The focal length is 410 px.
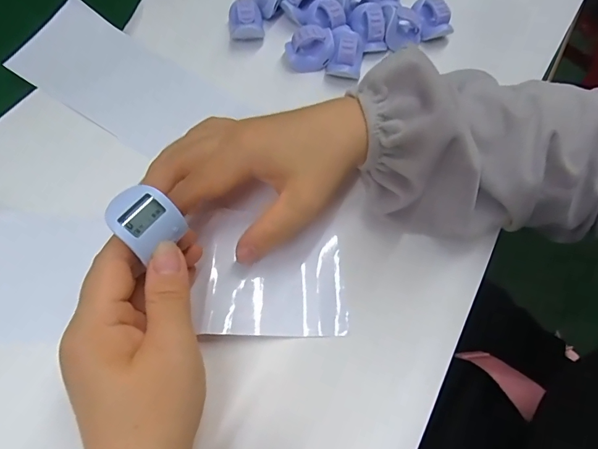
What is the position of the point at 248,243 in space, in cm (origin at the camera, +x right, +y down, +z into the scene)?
(-3.1, 1.2, 24.8)

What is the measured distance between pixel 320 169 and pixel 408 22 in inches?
8.28

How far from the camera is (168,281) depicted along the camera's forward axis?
203 millimetres

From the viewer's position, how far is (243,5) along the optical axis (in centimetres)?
35.5

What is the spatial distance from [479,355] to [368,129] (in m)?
0.273

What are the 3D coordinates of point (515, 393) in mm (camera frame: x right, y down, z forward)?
(183, 143, 347)

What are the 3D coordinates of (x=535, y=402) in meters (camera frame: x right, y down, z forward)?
(0.192, 0.145, 0.332)

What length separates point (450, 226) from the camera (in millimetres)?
280

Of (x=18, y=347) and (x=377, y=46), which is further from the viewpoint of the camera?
(x=377, y=46)

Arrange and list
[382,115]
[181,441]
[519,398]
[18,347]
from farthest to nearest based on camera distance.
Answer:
[519,398] > [18,347] > [382,115] > [181,441]

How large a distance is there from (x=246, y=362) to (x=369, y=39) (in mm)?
287

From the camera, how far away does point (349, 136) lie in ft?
0.809

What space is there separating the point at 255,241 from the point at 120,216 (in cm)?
7.9

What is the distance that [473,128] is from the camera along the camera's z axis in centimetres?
25.6

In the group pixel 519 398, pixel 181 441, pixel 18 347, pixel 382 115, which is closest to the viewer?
pixel 181 441

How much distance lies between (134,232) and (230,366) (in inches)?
3.99

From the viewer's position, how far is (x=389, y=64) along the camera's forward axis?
25.2 centimetres

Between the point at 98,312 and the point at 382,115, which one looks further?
the point at 382,115

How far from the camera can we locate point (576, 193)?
269 millimetres

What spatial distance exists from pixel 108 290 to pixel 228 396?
9.9cm

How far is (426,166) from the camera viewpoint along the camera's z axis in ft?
0.807

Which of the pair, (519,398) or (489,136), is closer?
(489,136)

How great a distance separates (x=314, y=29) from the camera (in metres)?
0.344
